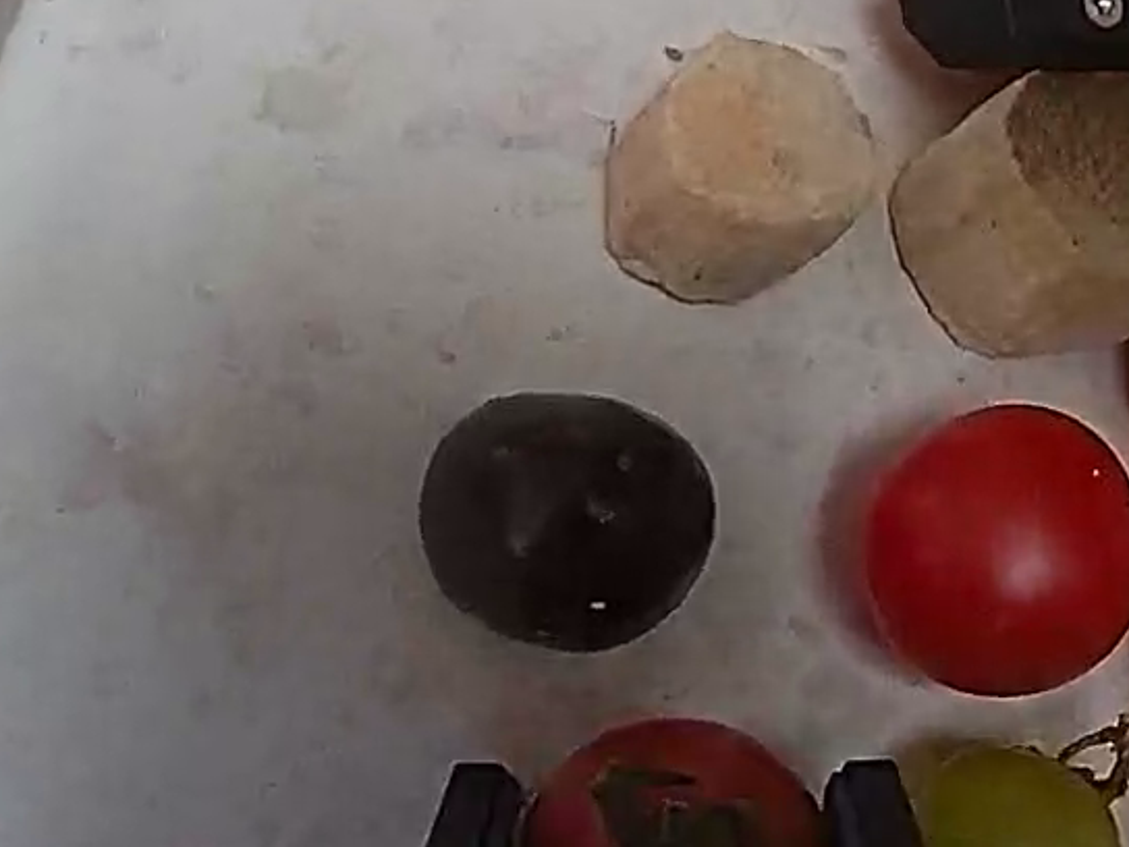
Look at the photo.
Q: In a selfie-style mirrored version of this photo, is the green fruit at column 1024, row 841 on the left side?
A: yes
Q: Sweeping a vertical line from the image's left edge toward its right, would it reach the dark purple fruit at column 569, row 522 before the green fruit at column 1024, row 841?
A: yes
